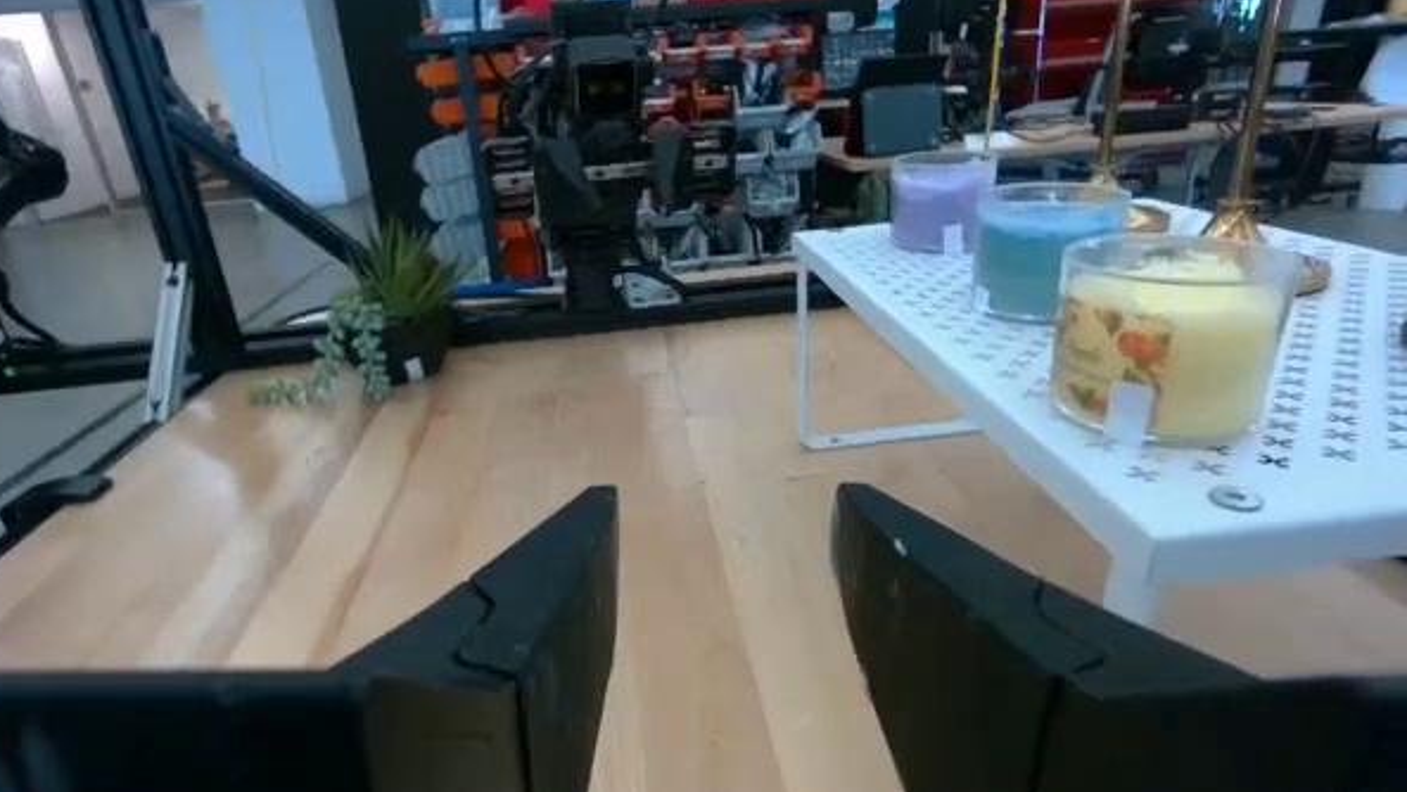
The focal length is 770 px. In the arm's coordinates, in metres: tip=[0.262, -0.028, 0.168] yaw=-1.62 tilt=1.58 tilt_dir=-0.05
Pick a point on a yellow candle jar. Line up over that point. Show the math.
Yellow candle jar: pixel (1173, 299)
Going straight down, the gripper lands: below the image
Offset right in the image ≈ 0.114 m
Offset up in the image ≈ 0.082 m
Image right, in the arm's axes = (cos(yaw), sin(yaw)) = (cos(-1.62), sin(-1.62)) = (-0.049, -0.999)
Image up, in the arm's axes = (-sin(yaw), cos(yaw)) = (0.999, -0.049)
Move = offset right × image right + offset up × image up = 0.114 × (-0.049, -0.999) + 0.082 × (0.999, -0.049) = (0.076, -0.118) m
Goal = tip + move = (0.262, -0.028) + (0.076, -0.118) = (0.338, -0.146) m
Distance to move = √(0.076² + (-0.118)²) = 0.140 m
Lined up before moving (within 0.02 m)? 0.140 ≥ 0.02, so no
